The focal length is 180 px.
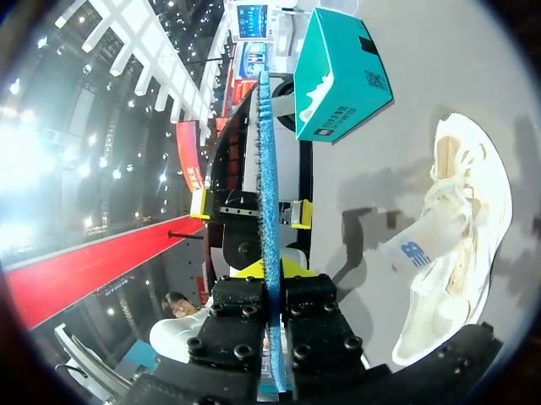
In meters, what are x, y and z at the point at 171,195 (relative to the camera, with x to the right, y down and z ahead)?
(-3.804, 0.037, 5.848)

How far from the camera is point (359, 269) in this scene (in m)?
0.410

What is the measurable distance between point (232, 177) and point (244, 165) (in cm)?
25.4

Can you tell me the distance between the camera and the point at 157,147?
16.494ft

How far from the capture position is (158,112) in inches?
188.42

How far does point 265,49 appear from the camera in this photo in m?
5.581

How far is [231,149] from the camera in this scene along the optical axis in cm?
257.6

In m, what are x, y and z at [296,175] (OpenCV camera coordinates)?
(0.315, -0.278, 2.561)

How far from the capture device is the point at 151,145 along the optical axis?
187.59 inches

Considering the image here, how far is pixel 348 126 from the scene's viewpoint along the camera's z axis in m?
0.452

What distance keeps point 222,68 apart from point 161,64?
278.3 cm

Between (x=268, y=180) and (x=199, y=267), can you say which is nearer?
(x=268, y=180)

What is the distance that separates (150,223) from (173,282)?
258.5cm

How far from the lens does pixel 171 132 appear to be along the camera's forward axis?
5.535m

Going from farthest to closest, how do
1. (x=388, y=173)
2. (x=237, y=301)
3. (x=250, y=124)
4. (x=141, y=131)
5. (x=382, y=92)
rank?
(x=141, y=131) → (x=250, y=124) → (x=388, y=173) → (x=382, y=92) → (x=237, y=301)

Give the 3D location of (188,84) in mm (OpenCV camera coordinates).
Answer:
(-3540, -4504, 5738)

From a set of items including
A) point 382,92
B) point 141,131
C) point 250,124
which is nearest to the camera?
point 382,92

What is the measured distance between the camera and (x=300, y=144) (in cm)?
254.7

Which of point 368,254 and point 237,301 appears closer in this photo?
point 237,301

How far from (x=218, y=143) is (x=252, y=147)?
52.9 cm

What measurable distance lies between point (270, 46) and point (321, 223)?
25.179 ft

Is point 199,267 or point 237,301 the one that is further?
point 199,267

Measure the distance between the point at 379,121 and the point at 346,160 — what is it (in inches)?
8.00
